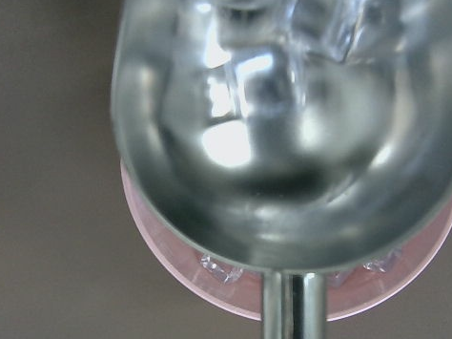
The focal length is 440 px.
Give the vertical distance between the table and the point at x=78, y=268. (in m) It's 0.000 m up.
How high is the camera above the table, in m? The camera is at 0.335 m.
